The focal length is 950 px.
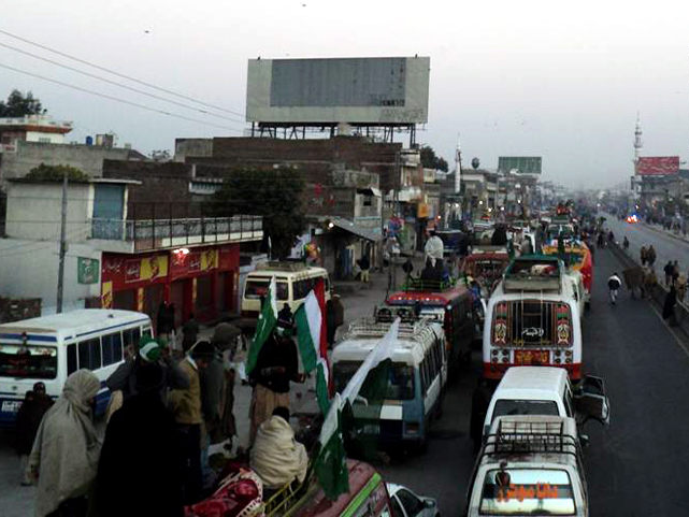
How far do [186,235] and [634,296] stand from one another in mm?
22323

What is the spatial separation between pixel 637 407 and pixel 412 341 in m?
6.07

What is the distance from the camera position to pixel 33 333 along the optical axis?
49.0ft

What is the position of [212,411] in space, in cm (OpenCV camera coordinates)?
(-128, 148, 917)

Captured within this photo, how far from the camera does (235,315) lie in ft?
111

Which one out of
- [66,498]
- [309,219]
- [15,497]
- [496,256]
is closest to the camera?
[66,498]

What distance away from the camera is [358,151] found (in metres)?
66.3

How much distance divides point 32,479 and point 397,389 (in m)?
8.36

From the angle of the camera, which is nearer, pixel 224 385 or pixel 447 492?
pixel 224 385

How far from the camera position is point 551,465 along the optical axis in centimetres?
1013

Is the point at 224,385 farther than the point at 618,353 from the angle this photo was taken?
No

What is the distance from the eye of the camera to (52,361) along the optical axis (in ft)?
48.6

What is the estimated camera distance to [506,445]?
35.6 ft

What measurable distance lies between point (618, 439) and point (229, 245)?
2007cm

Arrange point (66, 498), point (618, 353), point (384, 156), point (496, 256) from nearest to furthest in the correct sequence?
point (66, 498) < point (618, 353) < point (496, 256) < point (384, 156)

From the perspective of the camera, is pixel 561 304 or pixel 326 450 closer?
pixel 326 450

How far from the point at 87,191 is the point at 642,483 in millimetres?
17533

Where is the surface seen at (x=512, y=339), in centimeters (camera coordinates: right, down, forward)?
(327, 157, 1858)

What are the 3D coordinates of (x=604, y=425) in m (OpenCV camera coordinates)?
(4.35, 2.79, 15.93)

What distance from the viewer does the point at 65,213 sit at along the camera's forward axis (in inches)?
895

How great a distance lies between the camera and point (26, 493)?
41.5 feet

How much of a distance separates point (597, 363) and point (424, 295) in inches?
222

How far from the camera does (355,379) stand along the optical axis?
8.35 meters
